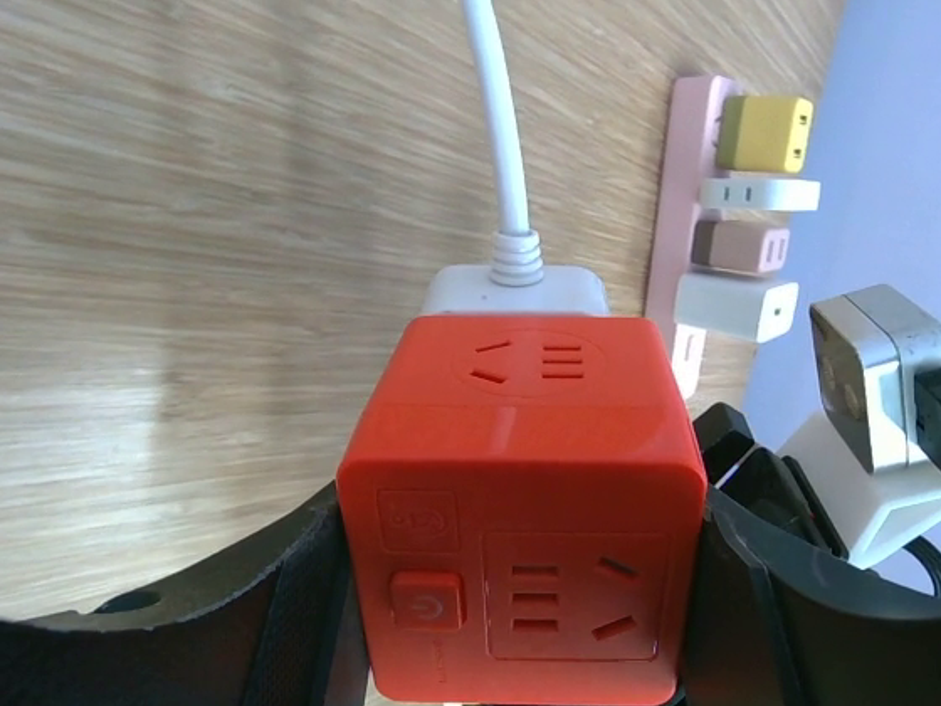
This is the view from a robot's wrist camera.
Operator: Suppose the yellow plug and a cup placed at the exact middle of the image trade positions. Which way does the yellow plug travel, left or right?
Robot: left
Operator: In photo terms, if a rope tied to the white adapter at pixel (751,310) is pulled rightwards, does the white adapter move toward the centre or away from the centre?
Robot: away from the centre
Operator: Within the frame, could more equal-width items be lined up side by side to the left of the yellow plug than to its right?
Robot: yes
